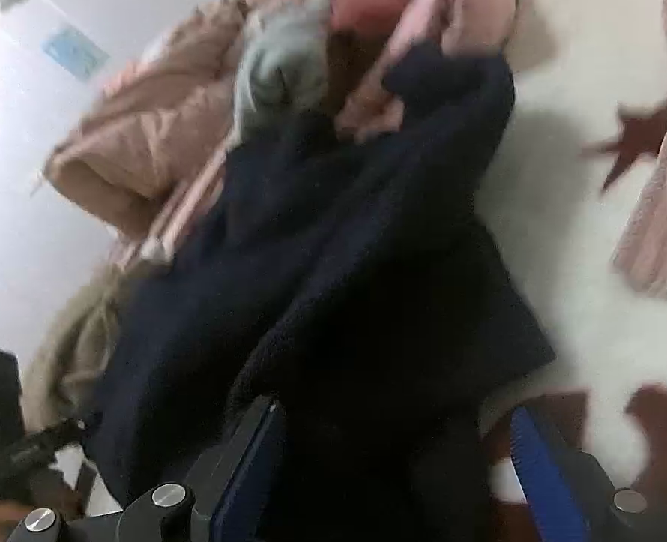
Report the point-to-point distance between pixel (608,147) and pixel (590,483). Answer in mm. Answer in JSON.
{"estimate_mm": 143}
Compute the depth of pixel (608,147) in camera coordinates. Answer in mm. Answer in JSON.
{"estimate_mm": 159}
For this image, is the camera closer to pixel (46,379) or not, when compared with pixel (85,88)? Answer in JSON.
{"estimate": true}
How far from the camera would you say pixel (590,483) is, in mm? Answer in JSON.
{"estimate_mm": 69}
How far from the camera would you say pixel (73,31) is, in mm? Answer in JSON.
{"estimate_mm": 2425}
